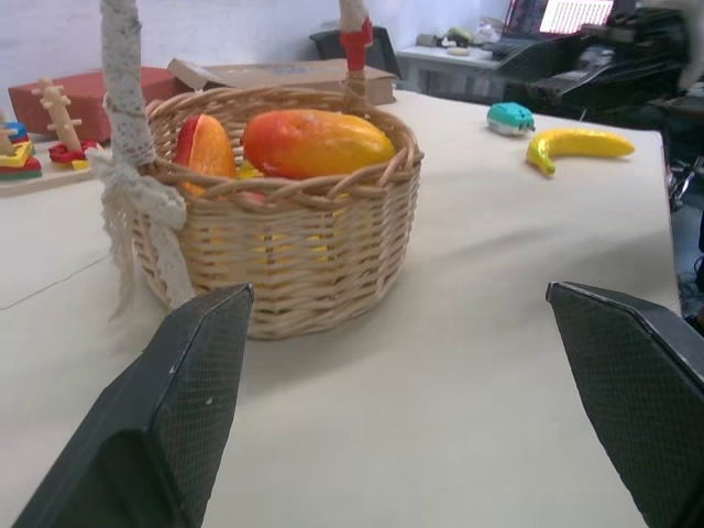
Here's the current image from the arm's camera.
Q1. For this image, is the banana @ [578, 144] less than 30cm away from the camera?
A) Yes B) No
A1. B

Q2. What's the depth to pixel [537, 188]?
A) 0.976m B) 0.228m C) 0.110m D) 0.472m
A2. D

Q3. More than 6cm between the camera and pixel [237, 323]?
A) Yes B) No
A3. A

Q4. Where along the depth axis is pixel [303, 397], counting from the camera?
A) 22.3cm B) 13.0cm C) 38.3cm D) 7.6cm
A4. A

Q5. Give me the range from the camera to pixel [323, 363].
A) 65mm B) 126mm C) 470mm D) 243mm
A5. D

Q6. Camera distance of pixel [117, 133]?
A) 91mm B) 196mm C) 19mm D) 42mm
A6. B

